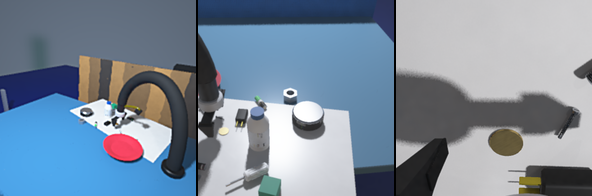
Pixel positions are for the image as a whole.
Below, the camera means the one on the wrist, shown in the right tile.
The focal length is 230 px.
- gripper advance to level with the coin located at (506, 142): 2 centimeters
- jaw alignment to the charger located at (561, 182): Right: 3 centimeters; down: 4 centimeters
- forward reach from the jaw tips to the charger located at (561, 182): 1 centimeter
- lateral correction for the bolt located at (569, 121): Right: 3 centimeters
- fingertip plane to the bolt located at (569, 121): 2 centimeters
